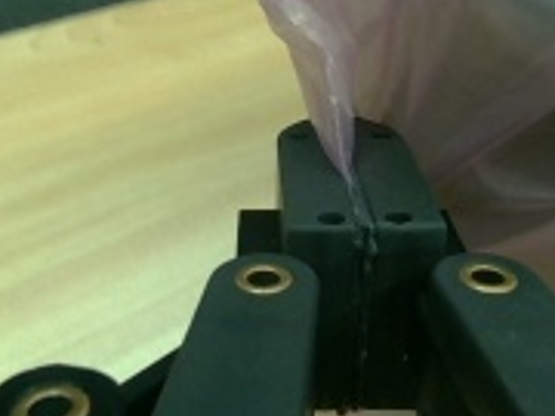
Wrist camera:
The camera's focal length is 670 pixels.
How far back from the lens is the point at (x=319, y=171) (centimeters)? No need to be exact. ~10 cm
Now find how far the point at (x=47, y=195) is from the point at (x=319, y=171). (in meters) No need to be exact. ~0.21 m
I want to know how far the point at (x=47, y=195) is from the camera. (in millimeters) ~280 mm
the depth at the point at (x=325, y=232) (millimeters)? ~85 mm
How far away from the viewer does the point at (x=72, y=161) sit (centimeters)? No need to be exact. ~30 cm
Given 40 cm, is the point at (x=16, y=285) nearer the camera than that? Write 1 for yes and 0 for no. 1
